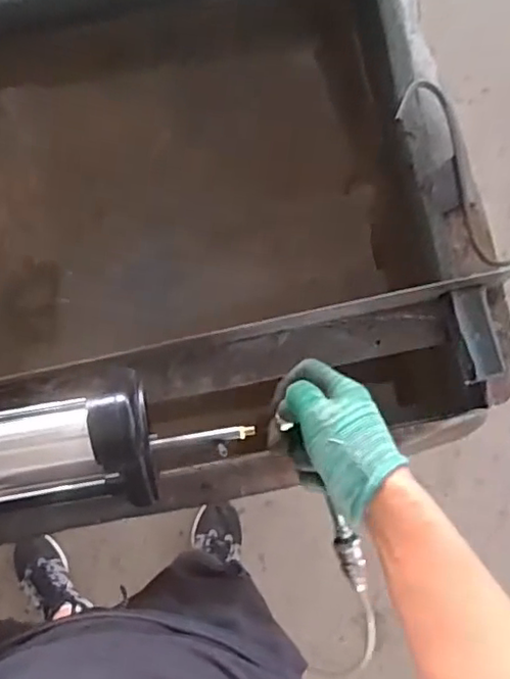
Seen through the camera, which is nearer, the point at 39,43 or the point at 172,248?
the point at 39,43

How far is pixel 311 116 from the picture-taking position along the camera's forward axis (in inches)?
33.57

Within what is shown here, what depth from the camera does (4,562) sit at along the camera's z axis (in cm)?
128.7

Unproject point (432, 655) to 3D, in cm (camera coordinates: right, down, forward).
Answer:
(11.5, 21.1, 40.3)

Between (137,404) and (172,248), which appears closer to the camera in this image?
(137,404)

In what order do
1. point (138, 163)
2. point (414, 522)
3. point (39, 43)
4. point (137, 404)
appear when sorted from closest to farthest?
point (414, 522) → point (137, 404) → point (39, 43) → point (138, 163)

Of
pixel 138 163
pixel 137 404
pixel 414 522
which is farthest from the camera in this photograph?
pixel 138 163

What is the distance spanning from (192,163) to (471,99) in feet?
3.383

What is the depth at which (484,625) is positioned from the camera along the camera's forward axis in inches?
15.66

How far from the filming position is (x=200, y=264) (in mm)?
861

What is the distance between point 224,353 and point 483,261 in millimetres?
271

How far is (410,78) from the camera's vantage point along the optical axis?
717mm

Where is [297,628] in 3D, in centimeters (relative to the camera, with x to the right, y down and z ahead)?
(9.0, 65.1, 131.9)

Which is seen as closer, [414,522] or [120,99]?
[414,522]

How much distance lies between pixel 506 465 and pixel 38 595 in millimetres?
1096

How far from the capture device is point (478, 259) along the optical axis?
0.670 meters

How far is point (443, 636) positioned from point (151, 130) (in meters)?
0.672

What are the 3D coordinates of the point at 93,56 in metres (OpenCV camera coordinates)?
(-0.201, -0.330, 0.765)

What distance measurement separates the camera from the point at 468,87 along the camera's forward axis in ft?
5.375

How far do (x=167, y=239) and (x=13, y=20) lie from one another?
30.0 centimetres

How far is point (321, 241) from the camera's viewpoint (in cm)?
87.9

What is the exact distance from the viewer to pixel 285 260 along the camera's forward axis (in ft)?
2.893

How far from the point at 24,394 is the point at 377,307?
360 millimetres
